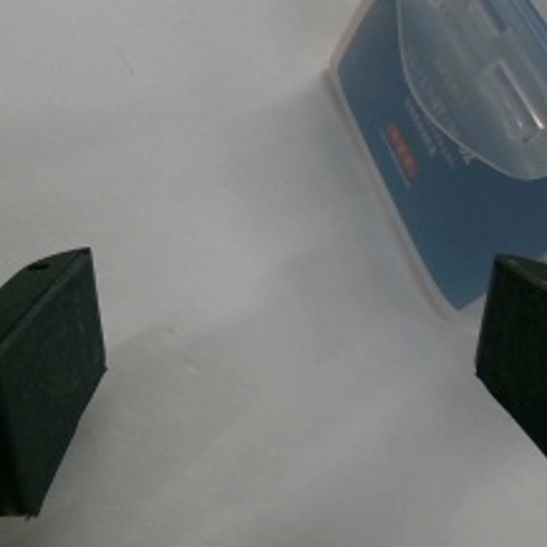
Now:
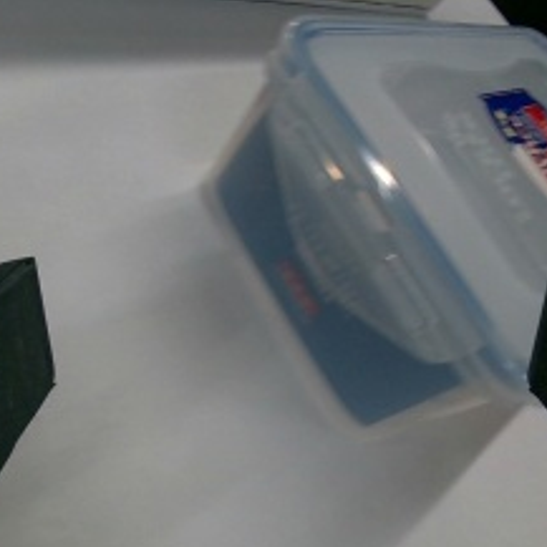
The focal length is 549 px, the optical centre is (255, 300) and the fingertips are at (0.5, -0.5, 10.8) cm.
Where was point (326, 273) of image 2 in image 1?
[433, 117]
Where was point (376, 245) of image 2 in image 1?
[485, 55]
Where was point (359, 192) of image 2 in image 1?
[471, 3]
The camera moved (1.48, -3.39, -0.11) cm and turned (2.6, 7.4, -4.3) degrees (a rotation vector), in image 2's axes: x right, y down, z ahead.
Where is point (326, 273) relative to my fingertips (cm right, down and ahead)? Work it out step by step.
Match in image 1: (433, 117)
Lens distortion: small
Corrected for the turn = (433, 117) rotated by (-2.6, -7.4, 4.3) degrees = (367, 160)
Disparity in y = 160 - 273 = -113 px
Pixels from centre = 160 - 300 = -140 px
Depth = (focal length · move down - pixels from centre · move ahead) / disparity = (549 · (-3.39) - (-140) · (-0.11)) / (-113) = (-1861.11 - 15.4) / (-113) = -1876.51 / (-113) = 16.6 cm
Right of the camera = (x - centre x) · depth / focal length = (326 - 255) · 16.6 / 549 = 2.1 cm
Down from the camera = (y - centre y) · depth / focal length = (273 - 300) · 16.6 / 549 = -0.8 cm
Offset = (right, down, depth) - fingertips = (2.1, -0.8, 16.6) - (0.5, -0.5, 10.8) = (1.6, -0.3, 5.8) cm
Would closing now pinch that exact spot? no
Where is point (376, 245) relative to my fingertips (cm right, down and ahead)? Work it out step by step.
Match in image 1: (485, 55)
Lens distortion: small
Corrected for the turn = (485, 55) rotated by (-2.6, -7.4, 4.3) degrees = (418, 109)
Disparity in y = 109 - 245 = -136 px
Pixels from centre = 109 - 300 = -191 px
Depth = (focal length · move down - pixels from centre · move ahead) / disparity = (549 · (-3.39) - (-191) · (-0.11)) / (-136) = (-1861.11 - 21.01) / (-136) = -1882.12 / (-136) = 13.8 cm
Right of the camera = (x - centre x) · depth / focal length = (376 - 255) · 13.8 / 549 = 3.0 cm
Down from the camera = (y - centre y) · depth / focal length = (245 - 300) · 13.8 / 549 = -1.4 cm
Offset = (right, down, depth) - fingertips = (3.0, -1.4, 13.8) - (0.5, -0.5, 10.8) = (2.5, -0.9, 3.0) cm
Would closing now pinch that exact spot? no
